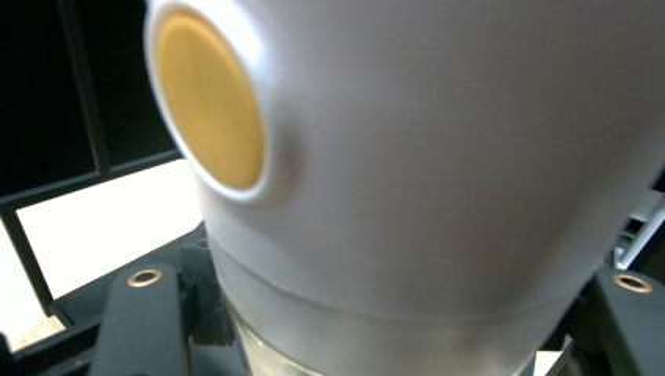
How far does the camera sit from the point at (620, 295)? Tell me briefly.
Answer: That's 6.5 centimetres.
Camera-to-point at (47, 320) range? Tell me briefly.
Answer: Looks like 31.2 centimetres.
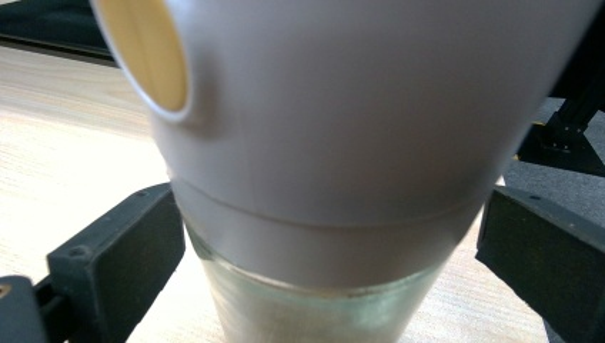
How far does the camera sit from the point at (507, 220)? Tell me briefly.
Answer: That's 8.0 centimetres.
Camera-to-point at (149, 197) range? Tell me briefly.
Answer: Looks like 7.8 centimetres.
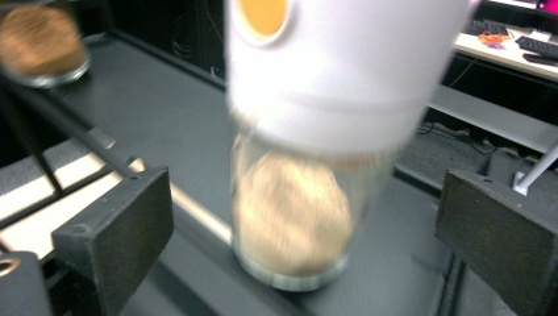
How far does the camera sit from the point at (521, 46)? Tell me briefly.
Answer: That's 115.6 centimetres.
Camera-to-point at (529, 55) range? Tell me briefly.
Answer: Looks like 110.3 centimetres.
